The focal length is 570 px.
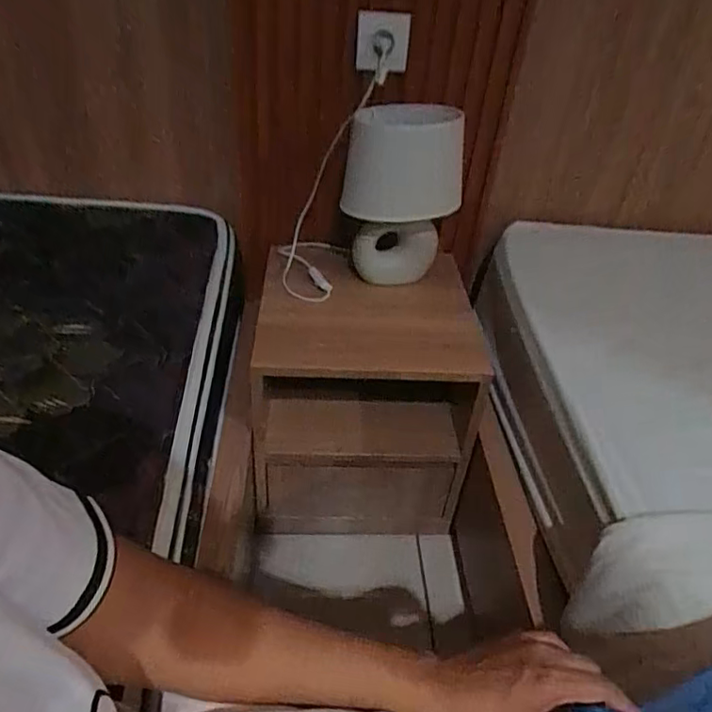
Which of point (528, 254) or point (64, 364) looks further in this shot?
point (528, 254)

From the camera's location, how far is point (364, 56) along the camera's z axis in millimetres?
1063

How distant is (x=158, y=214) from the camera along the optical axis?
1093 mm

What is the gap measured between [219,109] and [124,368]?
0.59 meters

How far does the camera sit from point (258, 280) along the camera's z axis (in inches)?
51.83

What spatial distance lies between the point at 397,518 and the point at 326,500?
0.15 meters

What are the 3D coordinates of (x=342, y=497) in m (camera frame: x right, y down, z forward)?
(-0.026, 0.274, 1.096)

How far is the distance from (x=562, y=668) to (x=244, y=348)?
2.938 ft

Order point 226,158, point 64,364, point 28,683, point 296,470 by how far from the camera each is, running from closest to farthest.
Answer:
1. point 28,683
2. point 64,364
3. point 296,470
4. point 226,158

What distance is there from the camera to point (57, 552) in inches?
11.67

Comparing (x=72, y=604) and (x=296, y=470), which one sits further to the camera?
(x=296, y=470)

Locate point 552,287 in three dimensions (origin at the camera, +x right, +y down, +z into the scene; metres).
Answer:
(0.469, -0.163, 1.353)

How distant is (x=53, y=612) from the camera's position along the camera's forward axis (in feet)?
0.92

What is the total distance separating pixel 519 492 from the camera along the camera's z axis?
1.04 meters

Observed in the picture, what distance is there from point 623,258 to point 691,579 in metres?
0.81

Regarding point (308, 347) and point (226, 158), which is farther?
point (226, 158)

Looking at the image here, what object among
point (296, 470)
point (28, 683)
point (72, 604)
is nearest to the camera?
point (28, 683)

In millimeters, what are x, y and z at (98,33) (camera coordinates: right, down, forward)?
(-485, -607, 1066)

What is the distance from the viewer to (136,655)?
366 mm

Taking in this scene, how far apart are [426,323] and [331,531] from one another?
47.4 cm

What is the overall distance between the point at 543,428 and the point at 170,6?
39.70 inches

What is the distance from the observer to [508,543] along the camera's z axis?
106.0 cm

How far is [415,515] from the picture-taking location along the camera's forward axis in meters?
1.11
